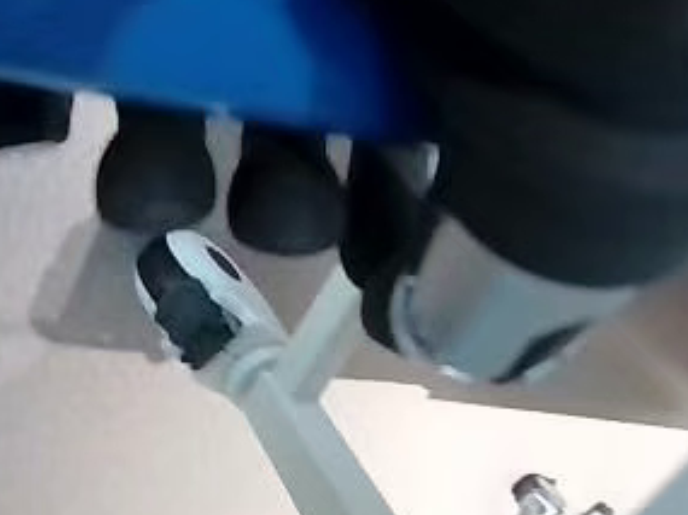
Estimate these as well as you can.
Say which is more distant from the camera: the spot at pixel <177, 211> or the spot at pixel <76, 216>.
spot at pixel <76, 216>
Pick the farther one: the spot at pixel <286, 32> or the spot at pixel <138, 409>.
spot at pixel <138, 409>
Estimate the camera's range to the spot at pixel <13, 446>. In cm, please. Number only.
66.9
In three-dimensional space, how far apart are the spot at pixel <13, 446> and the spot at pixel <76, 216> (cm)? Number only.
25.4
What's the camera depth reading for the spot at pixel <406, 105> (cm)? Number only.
7.2
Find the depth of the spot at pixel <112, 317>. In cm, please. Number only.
64.6
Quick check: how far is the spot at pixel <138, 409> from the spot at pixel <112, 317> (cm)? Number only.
13.0
